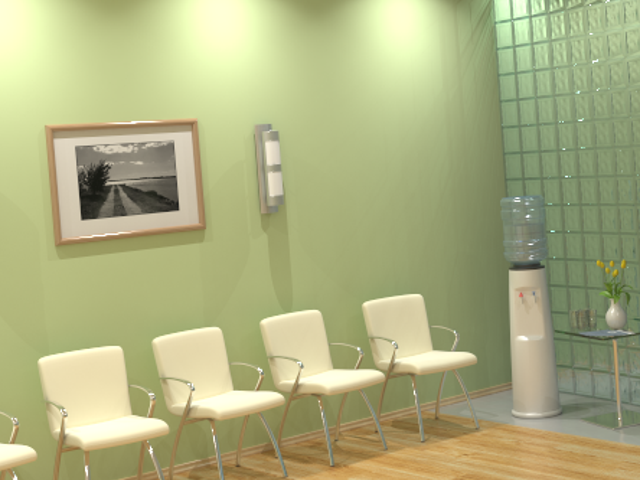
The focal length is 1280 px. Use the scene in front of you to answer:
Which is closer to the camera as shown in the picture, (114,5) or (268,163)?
(114,5)

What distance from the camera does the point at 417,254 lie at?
362 inches

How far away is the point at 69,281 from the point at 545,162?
11.9 feet

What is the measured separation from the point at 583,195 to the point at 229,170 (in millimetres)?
2564

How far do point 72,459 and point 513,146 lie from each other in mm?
3995

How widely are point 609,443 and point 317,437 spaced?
1997mm

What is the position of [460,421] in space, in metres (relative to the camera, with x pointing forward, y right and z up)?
(8.77, 0.97, -1.25)

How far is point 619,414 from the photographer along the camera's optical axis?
8.34 meters

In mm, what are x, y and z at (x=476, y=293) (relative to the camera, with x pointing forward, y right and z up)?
(9537, 1172, -400)

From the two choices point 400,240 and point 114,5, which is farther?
point 400,240

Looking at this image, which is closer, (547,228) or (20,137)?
(20,137)

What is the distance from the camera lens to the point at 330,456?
7.86 m

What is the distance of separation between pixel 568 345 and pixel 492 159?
1.52 meters

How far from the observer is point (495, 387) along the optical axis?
9.65 metres

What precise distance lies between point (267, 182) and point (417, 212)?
1374mm

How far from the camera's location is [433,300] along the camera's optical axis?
929 centimetres

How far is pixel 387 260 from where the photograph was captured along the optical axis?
9033 mm

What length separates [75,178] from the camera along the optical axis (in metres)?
7.65

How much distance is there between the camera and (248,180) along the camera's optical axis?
27.4 feet

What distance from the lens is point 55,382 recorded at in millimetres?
7352

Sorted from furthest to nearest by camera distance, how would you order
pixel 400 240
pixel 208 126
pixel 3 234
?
pixel 400 240
pixel 208 126
pixel 3 234

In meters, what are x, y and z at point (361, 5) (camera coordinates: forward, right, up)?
(8.88, 0.29, 1.64)

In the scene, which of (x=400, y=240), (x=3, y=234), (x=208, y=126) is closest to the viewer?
(x=3, y=234)
